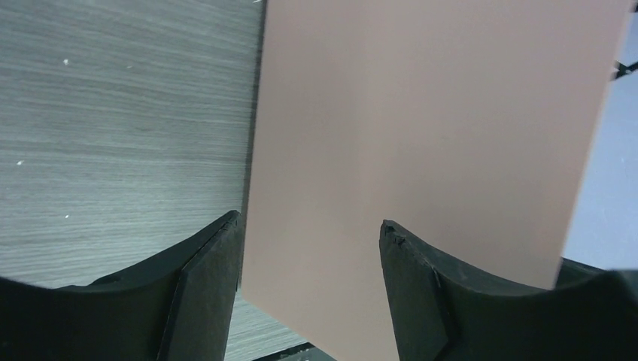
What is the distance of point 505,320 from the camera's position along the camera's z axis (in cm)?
5.2

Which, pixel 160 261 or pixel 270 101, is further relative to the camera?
pixel 270 101

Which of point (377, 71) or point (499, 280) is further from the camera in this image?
point (377, 71)

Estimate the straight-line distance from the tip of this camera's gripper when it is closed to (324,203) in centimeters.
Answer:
10.3

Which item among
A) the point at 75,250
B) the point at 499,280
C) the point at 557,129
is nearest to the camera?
the point at 499,280

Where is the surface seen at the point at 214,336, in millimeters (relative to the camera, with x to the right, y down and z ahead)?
(-34, 50, 104)

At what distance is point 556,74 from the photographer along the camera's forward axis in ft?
0.520

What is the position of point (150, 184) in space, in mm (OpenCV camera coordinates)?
(-137, 3, 262)

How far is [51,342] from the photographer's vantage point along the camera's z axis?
1.74 inches

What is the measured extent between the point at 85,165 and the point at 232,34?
153 millimetres

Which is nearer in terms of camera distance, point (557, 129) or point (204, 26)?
point (557, 129)

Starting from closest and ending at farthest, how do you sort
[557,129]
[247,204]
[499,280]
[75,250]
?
[499,280], [557,129], [75,250], [247,204]

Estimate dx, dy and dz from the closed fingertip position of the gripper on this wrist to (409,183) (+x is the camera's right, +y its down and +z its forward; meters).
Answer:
(0.061, -0.017, 0.056)

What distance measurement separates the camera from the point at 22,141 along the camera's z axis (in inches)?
8.27

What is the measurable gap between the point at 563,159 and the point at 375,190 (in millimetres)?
106

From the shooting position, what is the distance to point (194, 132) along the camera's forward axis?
27.3 centimetres

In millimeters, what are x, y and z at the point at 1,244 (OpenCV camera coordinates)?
(-214, 43, 217)

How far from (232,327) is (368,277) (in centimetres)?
19.1

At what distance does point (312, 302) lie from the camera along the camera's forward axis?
26.5 centimetres

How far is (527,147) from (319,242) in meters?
0.155

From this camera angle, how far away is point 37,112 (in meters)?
0.211

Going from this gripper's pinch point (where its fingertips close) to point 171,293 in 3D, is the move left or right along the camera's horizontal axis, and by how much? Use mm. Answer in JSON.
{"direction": "left", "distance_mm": 30}

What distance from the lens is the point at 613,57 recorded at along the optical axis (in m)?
0.146

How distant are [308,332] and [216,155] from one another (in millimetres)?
171

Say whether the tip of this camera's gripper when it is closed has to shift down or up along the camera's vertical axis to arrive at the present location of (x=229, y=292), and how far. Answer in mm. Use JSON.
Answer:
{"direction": "down", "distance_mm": 24}

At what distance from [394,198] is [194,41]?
0.644ft

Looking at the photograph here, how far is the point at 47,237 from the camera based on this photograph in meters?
0.231
